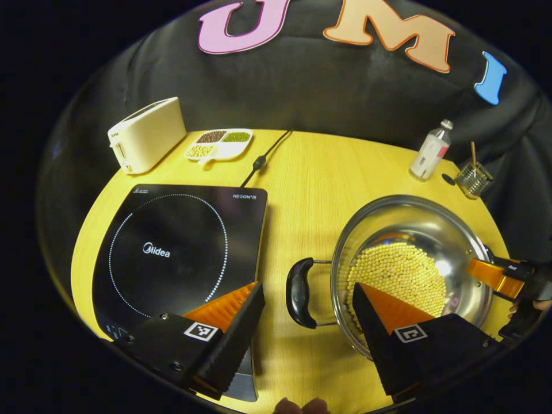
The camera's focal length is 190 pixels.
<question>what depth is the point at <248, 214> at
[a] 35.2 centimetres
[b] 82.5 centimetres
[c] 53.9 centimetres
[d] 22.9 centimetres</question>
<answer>[d]</answer>
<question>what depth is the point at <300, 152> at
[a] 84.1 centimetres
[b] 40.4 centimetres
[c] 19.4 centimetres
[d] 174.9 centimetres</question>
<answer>[b]</answer>
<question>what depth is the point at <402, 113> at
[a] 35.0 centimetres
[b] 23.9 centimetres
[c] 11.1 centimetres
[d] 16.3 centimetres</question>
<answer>[a]</answer>
